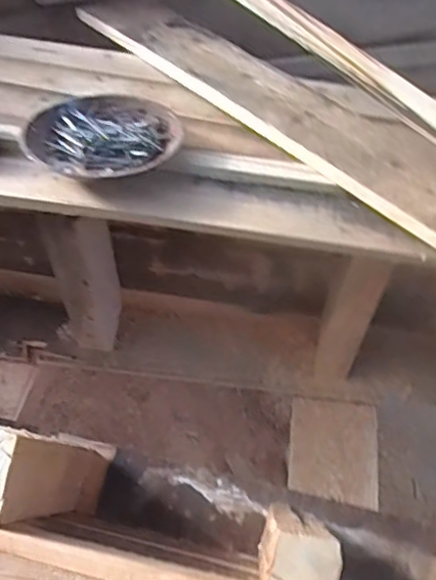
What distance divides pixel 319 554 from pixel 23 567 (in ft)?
0.889

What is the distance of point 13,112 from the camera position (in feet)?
2.677

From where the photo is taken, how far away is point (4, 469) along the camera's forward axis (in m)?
0.566

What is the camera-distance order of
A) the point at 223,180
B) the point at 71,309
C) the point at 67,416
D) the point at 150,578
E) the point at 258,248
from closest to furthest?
the point at 150,578, the point at 223,180, the point at 258,248, the point at 71,309, the point at 67,416

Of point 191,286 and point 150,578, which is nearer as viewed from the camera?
point 150,578

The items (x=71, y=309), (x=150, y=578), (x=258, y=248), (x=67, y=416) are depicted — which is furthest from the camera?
(x=67, y=416)

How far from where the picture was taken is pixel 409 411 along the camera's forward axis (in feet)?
4.670

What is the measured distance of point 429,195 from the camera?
654mm

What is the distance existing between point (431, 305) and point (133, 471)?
0.482 m

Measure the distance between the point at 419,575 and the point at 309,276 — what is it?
418 millimetres

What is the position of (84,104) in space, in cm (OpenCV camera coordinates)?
(-16.2, -22.3, 74.9)

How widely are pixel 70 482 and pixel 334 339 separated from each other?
410 millimetres

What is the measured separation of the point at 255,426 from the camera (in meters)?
1.392

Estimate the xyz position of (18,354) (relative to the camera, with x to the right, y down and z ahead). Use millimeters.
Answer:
(-325, 105, 969)

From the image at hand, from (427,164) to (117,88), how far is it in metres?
0.412

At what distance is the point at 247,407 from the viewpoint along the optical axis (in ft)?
4.603

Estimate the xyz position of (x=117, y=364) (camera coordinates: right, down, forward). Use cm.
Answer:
(-16.1, 12.0, 95.3)

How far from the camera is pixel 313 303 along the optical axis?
89.4cm

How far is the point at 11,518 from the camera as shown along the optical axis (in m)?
0.597

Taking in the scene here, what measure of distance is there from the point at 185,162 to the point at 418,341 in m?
0.420

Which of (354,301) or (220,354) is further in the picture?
(220,354)

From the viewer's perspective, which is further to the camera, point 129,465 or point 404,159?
point 129,465

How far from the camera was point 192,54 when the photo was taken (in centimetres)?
86.1
